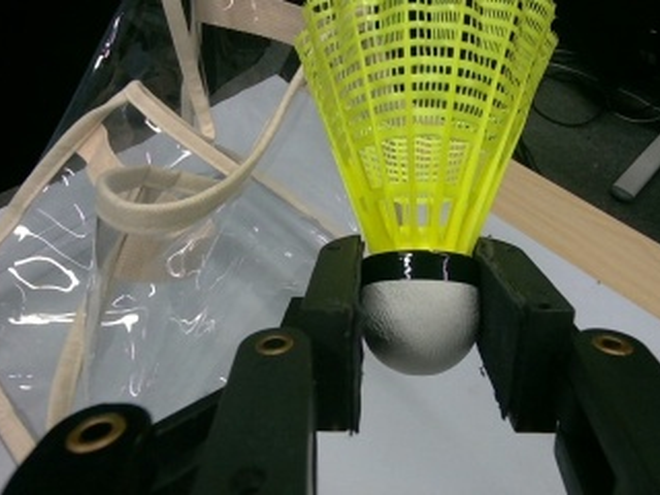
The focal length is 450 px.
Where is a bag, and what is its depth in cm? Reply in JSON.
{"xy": [139, 260], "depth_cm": 21.9}
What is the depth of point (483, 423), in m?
0.288
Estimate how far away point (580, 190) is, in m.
1.336
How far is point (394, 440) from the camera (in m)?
0.279
